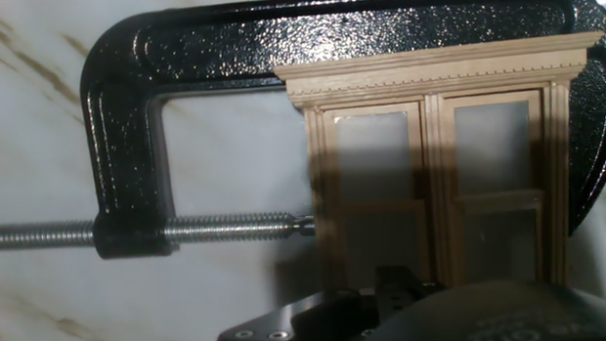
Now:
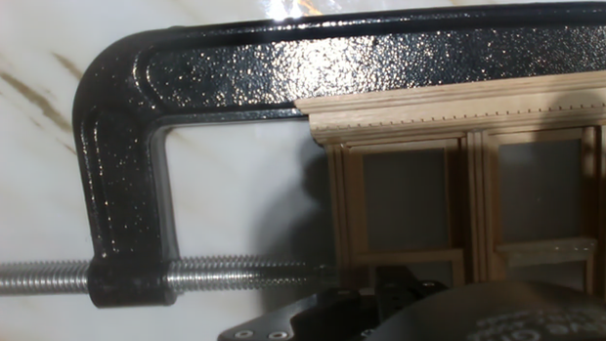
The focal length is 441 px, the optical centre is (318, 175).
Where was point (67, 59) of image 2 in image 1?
[75, 39]
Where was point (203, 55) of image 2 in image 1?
[194, 33]
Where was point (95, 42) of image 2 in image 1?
[100, 23]
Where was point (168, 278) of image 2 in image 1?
[165, 232]
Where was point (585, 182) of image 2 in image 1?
[532, 140]
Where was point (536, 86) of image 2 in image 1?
[482, 52]
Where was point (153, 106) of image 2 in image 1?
[151, 78]
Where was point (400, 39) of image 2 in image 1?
[366, 16]
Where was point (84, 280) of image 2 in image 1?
[90, 234]
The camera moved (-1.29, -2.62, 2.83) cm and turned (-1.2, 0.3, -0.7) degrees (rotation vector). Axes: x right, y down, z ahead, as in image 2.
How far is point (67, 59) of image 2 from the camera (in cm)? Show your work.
Match in image 1: (75, 39)
Lens distortion: small
With the camera's turn undone = (75, 39) rotated by (1.2, -0.3, 0.7) degrees = (72, 25)
Shift in y = 25 - 59 = -34 px
Pixels from centre = 25 - 175 = -150 px
Depth = (focal length · move down - pixels from centre · move ahead) / shift = (441 · (-2.62) - (-150) · 2.83) / (-34) = (-1155.42 - (-424.5)) / (-34) = -730.92 / (-34) = 21.5 cm
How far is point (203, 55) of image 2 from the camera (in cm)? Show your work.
Match in image 1: (194, 33)
Lens distortion: small
With the camera's turn undone = (194, 33) rotated by (1.2, -0.3, 0.7) degrees = (192, 21)
Shift in y = 21 - 55 = -34 px
Pixels from centre = 21 - 175 = -154 px
Depth = (focal length · move down - pixels from centre · move ahead) / shift = (441 · (-2.62) - (-154) · 2.83) / (-34) = (-1155.42 - (-435.82)) / (-34) = -719.6 / (-34) = 21.2 cm
